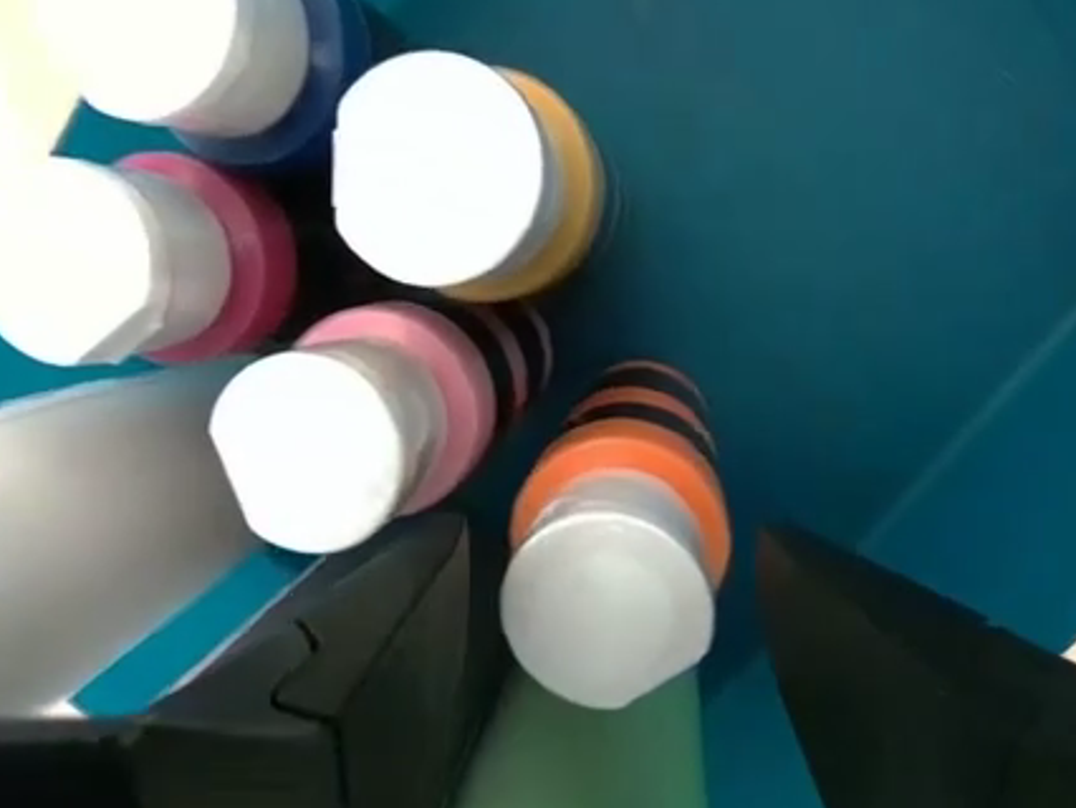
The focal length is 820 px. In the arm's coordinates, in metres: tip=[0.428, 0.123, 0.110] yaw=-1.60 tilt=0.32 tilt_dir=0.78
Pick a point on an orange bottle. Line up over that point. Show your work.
Orange bottle: at (607, 554)
Going straight down, the gripper lands at: (615, 551)
Error right in the picture ≈ 0.000 m
Error up in the picture ≈ 0.003 m
Picture right, in the arm's axes = (cos(yaw), sin(yaw)) = (cos(-1.60), sin(-1.60)) = (-0.029, -1.000)
Picture up, in the arm's axes = (-sin(yaw), cos(yaw)) = (1.000, -0.029)
Move = error right × picture right + error up × picture up = 0.000 × (-0.029, -1.000) + 0.003 × (1.000, -0.029) = (0.003, 0.000) m
Goal = tip + move = (0.428, 0.123) + (0.003, 0.000) = (0.431, 0.123) m
Distance to move = √(0.003² + 0.000²) = 0.003 m
Lined up before the move (within 0.02 m)? 0.003 < 0.02, so yes
